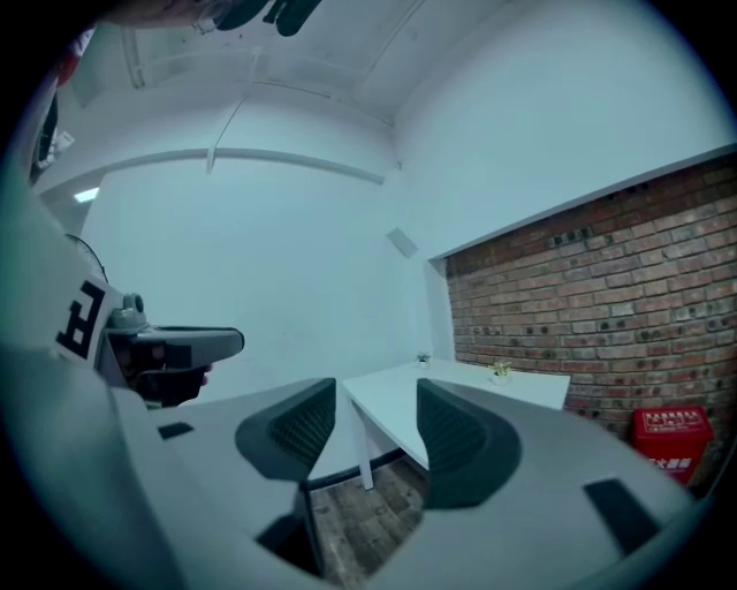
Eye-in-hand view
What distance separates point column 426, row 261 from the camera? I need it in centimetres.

114.5 centimetres

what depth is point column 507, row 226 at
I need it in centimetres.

67.1 centimetres

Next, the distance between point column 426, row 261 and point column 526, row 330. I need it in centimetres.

72.9 centimetres

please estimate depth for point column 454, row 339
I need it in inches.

44.1 inches

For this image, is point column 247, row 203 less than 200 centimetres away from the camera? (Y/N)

Y

